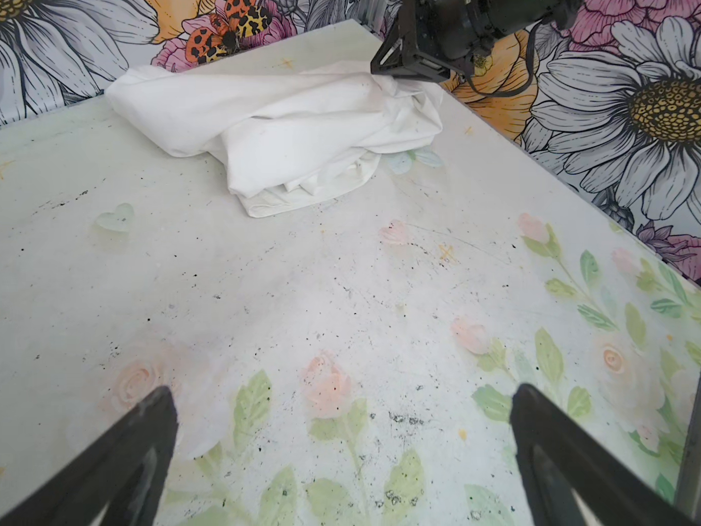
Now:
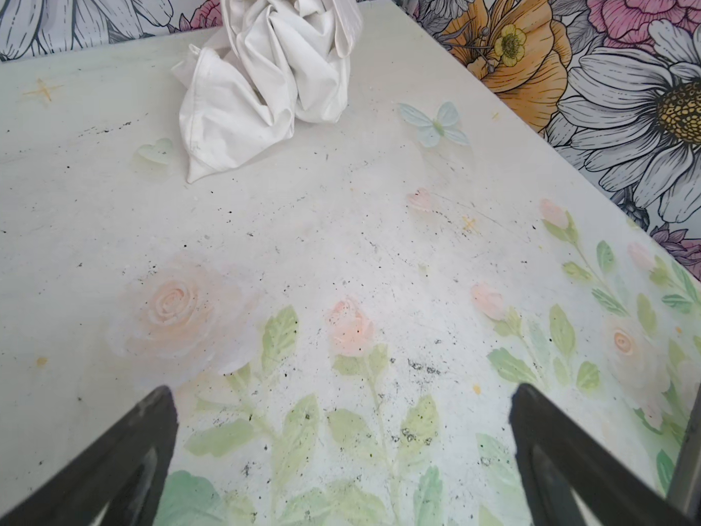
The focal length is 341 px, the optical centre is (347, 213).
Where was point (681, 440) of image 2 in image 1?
[679, 460]
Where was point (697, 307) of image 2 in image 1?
[687, 309]
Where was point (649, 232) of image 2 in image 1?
[635, 231]
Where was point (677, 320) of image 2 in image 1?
[668, 327]
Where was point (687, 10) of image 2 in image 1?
[647, 10]
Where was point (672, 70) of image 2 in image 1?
[639, 69]
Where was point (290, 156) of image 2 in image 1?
[257, 204]
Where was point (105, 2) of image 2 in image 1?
[54, 67]
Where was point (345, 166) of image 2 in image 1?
[314, 207]
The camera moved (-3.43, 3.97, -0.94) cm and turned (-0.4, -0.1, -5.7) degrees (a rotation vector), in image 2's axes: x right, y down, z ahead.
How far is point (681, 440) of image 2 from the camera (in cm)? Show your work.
In image 1: (679, 460)
Lens distortion: small, but non-square pixels can throw off triangulation
Estimated depth ≈ 33.8 cm
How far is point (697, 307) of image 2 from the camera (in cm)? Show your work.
In image 1: (687, 309)
Lens distortion: small
Without the rotation = (687, 309) rotated by (0.4, 0.1, 5.7) degrees = (676, 340)
Disparity in y = 340 - 307 = 33 px
Pixels from centre = 340 - 213 = 127 px
Depth = (focal length * move down - pixels from centre * move ahead) / disparity = (341 * 3.97 - 127 * (-0.94)) / 33 = (1353.77 - (-119.38)) / 33 = 1473.15 / 33 = 44.6 cm
